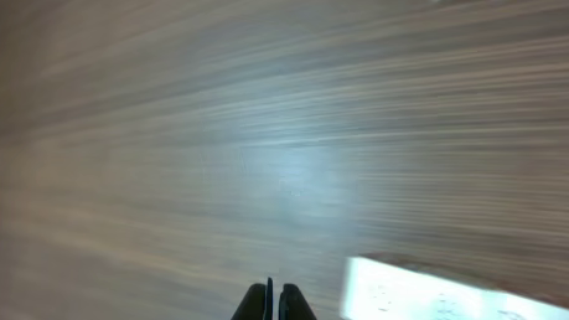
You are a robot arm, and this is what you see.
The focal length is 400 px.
Question: Find the distance between the point at (410, 119) and the camera.
Answer: 21.9 centimetres.

Question: How far back from the lens is the point at (102, 66)?
Answer: 39.1 centimetres.

Question: Given the point at (122, 75) and the point at (481, 84), return the one farther from the camera.
Answer: The point at (122, 75).

Question: 10 centimetres: is the point at (502, 278) farther than that from the camera?
Answer: Yep.

Question: Tell me the distance from the viewpoint to the point at (475, 156).
Answer: 19.9 centimetres.

Question: What is the depth value of the point at (322, 16)?
Answer: 25.8 centimetres.

Question: How far are the point at (122, 75) and the point at (481, 84) from each other?
Answer: 30.5 centimetres.

